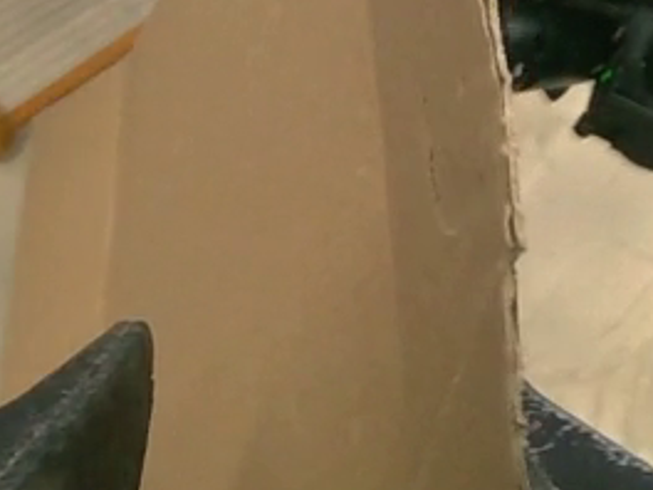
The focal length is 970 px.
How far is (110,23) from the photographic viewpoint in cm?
66.2

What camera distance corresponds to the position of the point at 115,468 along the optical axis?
12.1 centimetres

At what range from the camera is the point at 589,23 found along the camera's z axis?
1.529 feet

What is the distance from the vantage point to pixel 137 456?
13.6cm

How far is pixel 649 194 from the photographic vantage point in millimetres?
732

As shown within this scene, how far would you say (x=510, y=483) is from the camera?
0.087m

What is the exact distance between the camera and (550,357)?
61.0 centimetres
